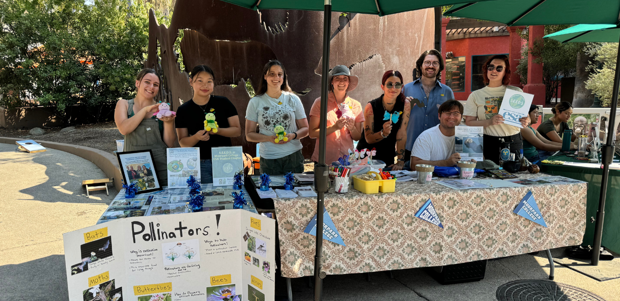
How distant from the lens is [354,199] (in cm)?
284

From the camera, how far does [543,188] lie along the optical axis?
125 inches

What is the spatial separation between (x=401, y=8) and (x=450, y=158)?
4.68 ft

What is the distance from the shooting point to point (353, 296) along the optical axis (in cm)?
312

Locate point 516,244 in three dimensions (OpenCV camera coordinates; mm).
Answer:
(1663, 756, 3189)

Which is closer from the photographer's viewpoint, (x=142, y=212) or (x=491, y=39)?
(x=142, y=212)

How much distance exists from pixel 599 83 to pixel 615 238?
12499 millimetres

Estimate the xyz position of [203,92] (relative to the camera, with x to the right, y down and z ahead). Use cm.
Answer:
(-95, -52, 355)

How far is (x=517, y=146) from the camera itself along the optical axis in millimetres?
3971

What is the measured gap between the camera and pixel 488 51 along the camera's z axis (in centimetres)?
2102

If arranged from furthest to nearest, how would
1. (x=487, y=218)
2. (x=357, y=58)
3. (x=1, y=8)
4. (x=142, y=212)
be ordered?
(x=1, y=8) → (x=357, y=58) → (x=487, y=218) → (x=142, y=212)

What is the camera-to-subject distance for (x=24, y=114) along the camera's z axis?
1602cm

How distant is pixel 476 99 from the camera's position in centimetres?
391

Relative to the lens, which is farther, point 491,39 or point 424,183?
point 491,39

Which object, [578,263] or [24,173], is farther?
[24,173]

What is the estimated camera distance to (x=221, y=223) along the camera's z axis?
2527mm

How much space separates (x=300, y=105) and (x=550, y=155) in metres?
3.79

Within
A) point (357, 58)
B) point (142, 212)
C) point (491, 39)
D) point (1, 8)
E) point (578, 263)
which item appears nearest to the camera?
point (142, 212)

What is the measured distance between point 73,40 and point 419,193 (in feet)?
52.4

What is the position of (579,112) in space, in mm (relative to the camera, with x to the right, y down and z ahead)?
(4882, -699, 7164)

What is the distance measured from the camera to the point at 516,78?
20.5m

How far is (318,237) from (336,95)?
183cm

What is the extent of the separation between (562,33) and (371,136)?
10.2ft
